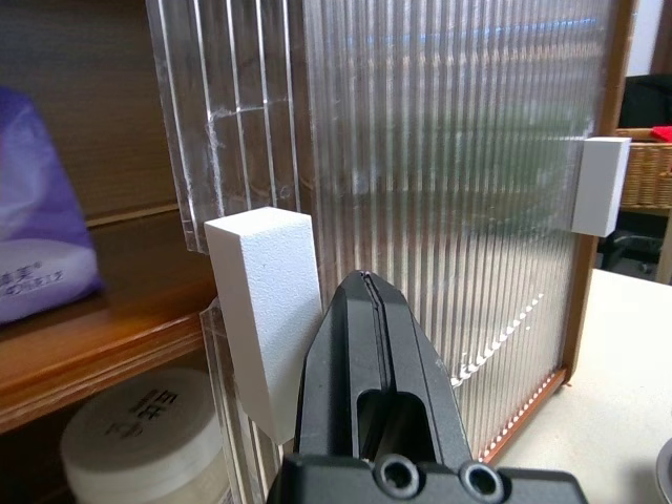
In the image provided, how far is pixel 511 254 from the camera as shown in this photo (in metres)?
0.195

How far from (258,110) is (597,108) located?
22.5cm

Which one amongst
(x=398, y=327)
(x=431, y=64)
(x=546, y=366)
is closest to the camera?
(x=398, y=327)

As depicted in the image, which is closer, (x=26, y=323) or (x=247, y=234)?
(x=247, y=234)

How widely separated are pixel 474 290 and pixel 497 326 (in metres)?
0.031

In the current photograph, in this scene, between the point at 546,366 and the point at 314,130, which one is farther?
the point at 546,366

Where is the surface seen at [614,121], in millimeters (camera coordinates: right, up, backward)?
(165, 79, -243)

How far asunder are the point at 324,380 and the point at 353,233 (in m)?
0.058

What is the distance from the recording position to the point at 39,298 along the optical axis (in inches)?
5.50

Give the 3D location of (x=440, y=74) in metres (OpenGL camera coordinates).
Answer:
(0.034, 0.058, -0.134)

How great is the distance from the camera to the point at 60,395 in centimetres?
11.2

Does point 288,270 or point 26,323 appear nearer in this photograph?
point 288,270

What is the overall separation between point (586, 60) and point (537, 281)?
0.388 ft

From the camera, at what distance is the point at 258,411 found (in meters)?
0.094

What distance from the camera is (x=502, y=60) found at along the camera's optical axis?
0.153 meters

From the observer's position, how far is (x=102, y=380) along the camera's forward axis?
0.381 feet

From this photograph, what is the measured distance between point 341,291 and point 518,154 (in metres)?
0.121

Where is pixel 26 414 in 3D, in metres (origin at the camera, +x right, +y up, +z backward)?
(-0.080, -0.042, -0.107)

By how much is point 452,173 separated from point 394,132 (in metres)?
0.051

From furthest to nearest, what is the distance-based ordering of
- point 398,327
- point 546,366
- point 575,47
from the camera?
point 546,366 > point 575,47 > point 398,327

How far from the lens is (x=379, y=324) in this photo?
8.5 centimetres

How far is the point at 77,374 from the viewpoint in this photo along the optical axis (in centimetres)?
11.3

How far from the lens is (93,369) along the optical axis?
115 mm
